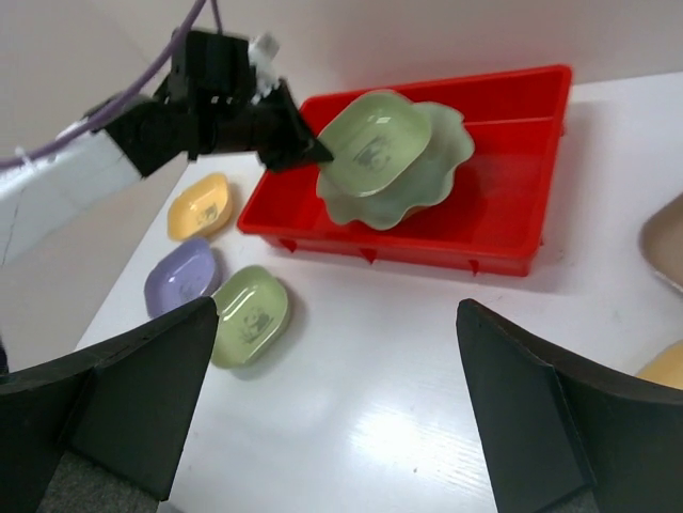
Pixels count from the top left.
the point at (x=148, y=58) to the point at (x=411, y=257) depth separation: 12.8 in
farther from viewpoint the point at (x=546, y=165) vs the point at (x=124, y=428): the point at (x=546, y=165)
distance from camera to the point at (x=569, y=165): 21.1 in
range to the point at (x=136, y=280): 32.1 in
